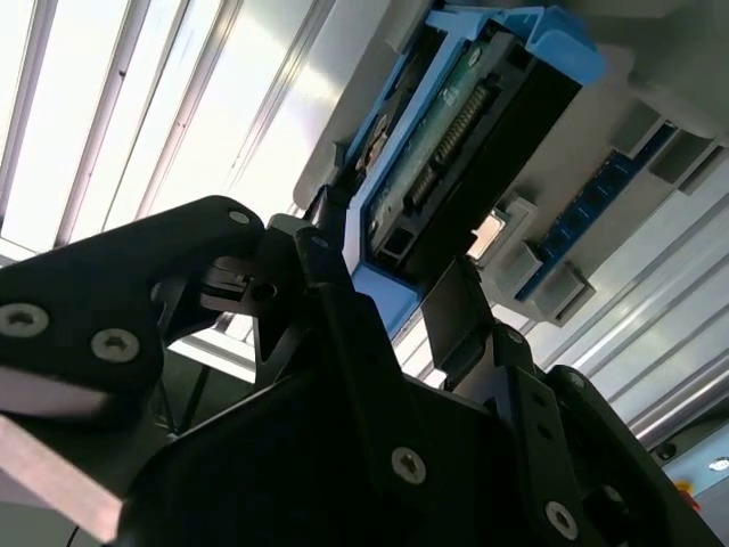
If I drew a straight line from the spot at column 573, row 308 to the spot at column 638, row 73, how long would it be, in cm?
20

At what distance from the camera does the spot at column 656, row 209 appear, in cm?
30

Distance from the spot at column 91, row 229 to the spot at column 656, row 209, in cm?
38

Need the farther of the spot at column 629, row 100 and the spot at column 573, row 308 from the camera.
spot at column 573, row 308

